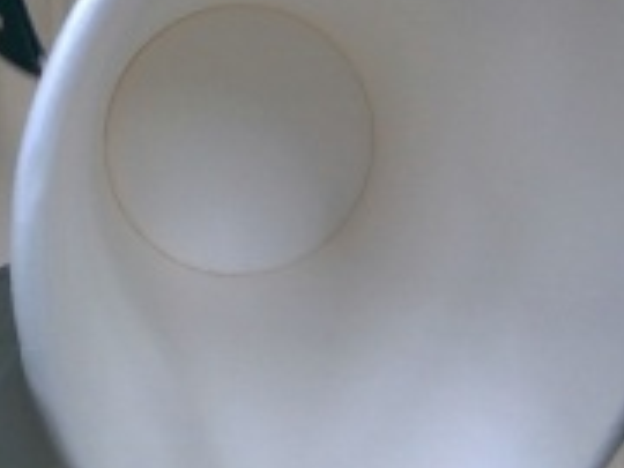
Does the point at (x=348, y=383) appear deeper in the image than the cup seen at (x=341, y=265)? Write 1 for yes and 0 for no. 0
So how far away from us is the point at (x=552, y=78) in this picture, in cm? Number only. 9.6
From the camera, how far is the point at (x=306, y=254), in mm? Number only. 168
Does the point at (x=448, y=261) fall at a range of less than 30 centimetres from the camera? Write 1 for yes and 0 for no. 1
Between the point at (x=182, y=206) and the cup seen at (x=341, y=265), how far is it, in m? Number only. 0.038
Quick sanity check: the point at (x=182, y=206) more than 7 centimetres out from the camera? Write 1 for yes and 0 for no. 1
